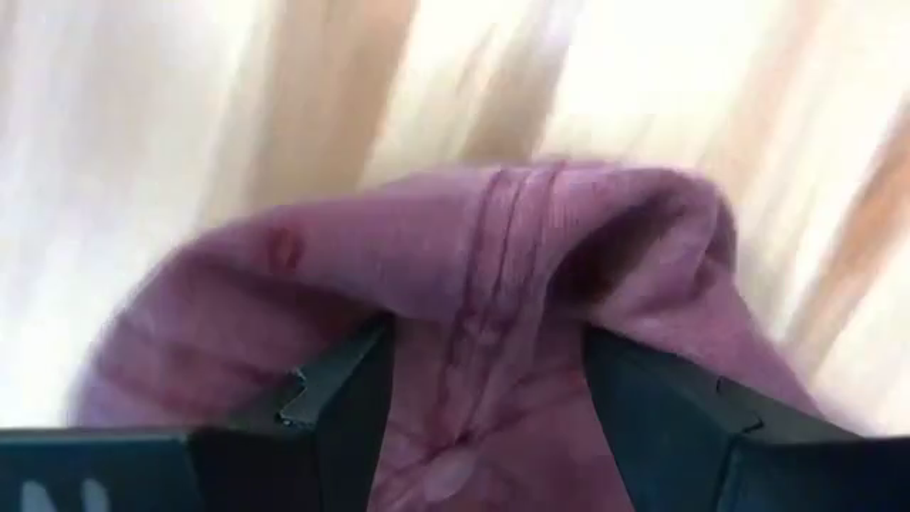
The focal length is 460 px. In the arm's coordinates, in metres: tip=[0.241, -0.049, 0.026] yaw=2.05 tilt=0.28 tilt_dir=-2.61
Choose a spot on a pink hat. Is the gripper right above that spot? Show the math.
Pink hat: at (484, 270)
Going straight down, the gripper lands at: (501, 341)
Error right in the image ≈ -0.004 m
Error up in the image ≈ 0.018 m
Image right, in the arm's axes = (cos(yaw), sin(yaw)) = (cos(2.05), sin(2.05)) = (-0.461, 0.887)
Image up, in the arm's axes = (-sin(yaw), cos(yaw)) = (-0.887, -0.461)
Move = error right × image right + error up × image up = -0.004 × (-0.461, 0.887) + 0.018 × (-0.887, -0.461) = (-0.014, -0.012) m
Goal = tip + move = (0.241, -0.049) + (-0.014, -0.012) = (0.227, -0.061) m
Length of the move = √((-0.014)² + (-0.012)²) = 0.018 m
Lined up (within 0.02 m)? 0.018 < 0.02, so yes
